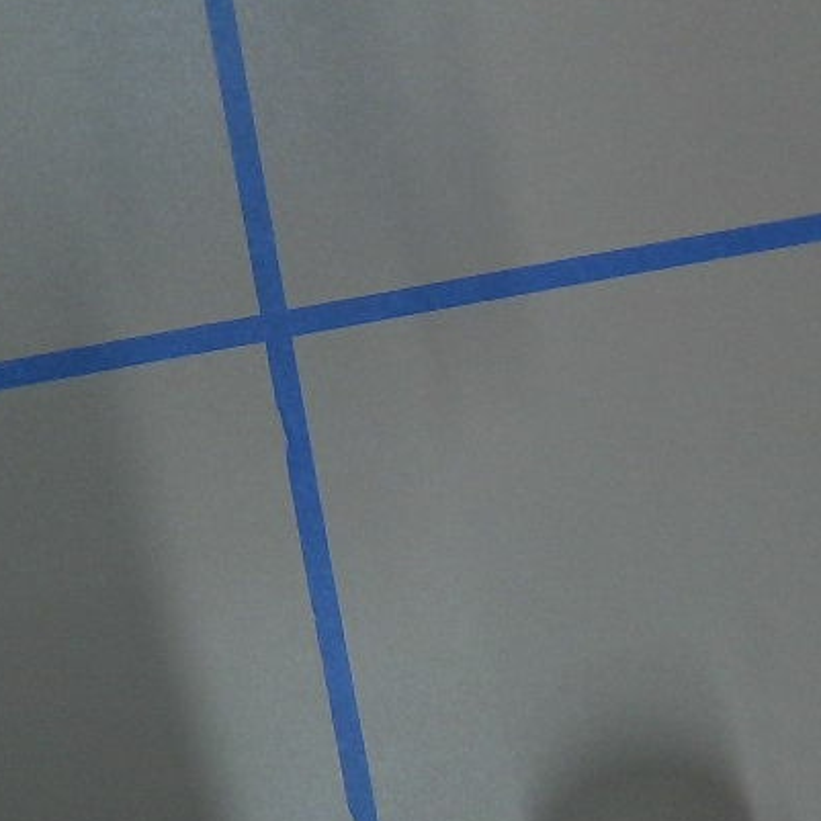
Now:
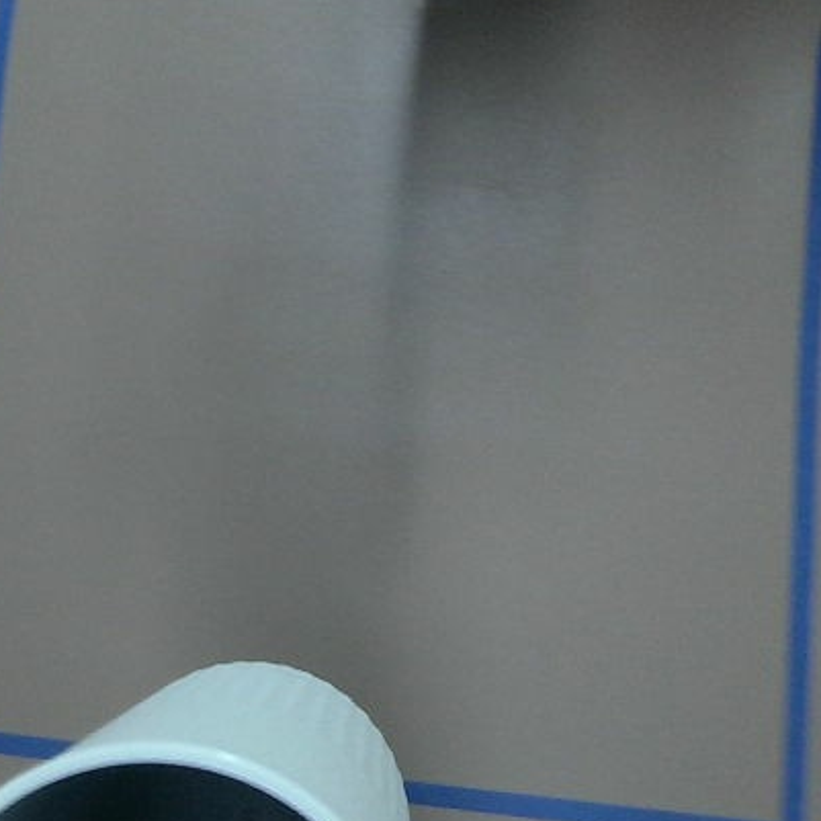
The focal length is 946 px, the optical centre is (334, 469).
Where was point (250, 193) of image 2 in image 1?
out of view
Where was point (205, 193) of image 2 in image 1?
out of view
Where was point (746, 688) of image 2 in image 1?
[190, 173]
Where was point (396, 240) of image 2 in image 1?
out of view
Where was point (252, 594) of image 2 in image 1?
out of view
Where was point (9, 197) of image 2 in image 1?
out of view
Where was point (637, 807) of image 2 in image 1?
[103, 347]
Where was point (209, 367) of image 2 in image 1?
out of view
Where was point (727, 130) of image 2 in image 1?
out of view
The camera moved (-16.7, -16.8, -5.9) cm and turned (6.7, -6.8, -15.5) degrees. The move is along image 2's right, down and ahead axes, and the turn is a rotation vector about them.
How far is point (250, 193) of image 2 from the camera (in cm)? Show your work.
In image 1: out of view, so can't triangulate
Depth by eye ≈ 45.5 cm
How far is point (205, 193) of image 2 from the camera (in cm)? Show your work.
In image 1: out of view, so can't triangulate
Depth by eye ≈ 45.7 cm
